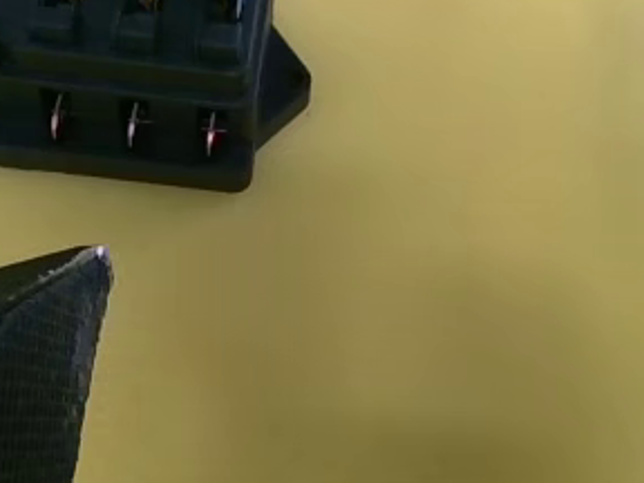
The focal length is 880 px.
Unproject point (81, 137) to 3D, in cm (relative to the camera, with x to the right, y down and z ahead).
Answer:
(-4.9, -2.1, 17.2)

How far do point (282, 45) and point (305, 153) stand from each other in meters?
0.025

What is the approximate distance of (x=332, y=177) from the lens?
7.18 inches

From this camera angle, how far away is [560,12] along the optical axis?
21.5cm

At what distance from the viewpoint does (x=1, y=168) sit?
6.95 inches

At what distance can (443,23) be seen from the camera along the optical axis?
0.678ft

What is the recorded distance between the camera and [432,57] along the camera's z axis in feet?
0.659

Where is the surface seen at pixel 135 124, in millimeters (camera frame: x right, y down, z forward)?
(-37, -24, 169)

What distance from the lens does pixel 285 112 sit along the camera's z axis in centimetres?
18.5

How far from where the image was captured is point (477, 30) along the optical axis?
207 mm

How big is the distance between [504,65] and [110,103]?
9.3 cm

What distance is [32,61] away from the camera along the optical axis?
160 millimetres

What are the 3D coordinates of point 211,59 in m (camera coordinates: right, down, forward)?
(-0.021, -0.034, 0.158)

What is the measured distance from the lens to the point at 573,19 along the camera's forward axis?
21.4 centimetres
